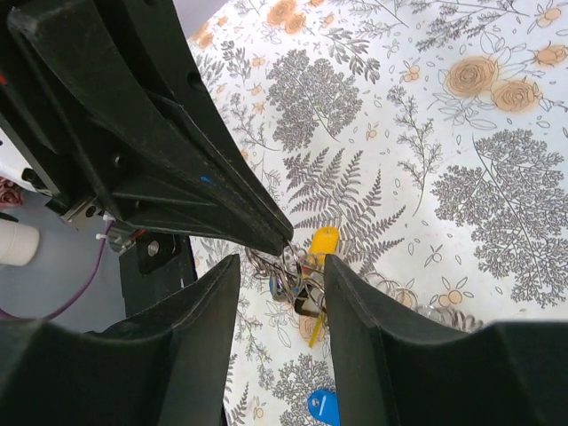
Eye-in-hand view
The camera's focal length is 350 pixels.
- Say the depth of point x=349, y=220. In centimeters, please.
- 31.6 cm
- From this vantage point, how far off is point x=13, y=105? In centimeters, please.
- 11.5 cm
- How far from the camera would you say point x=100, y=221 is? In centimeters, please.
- 54.9 cm
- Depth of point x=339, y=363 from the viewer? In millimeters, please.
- 106 mm
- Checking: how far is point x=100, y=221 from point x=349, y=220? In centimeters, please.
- 42.0 cm
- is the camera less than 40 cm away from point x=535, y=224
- Yes
